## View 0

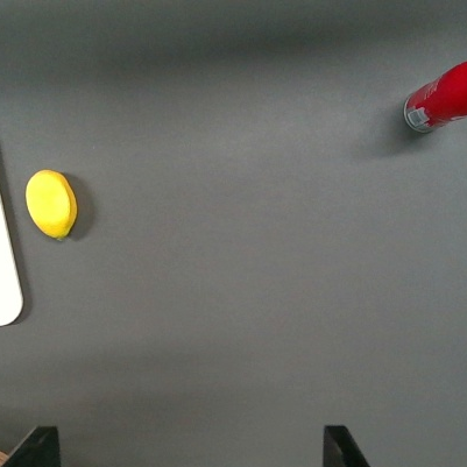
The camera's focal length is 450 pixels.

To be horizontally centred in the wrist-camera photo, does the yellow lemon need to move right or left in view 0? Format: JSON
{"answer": "right"}
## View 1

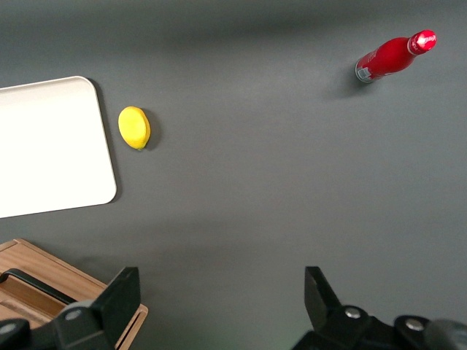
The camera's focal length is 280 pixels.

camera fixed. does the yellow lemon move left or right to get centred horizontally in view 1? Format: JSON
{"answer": "right"}
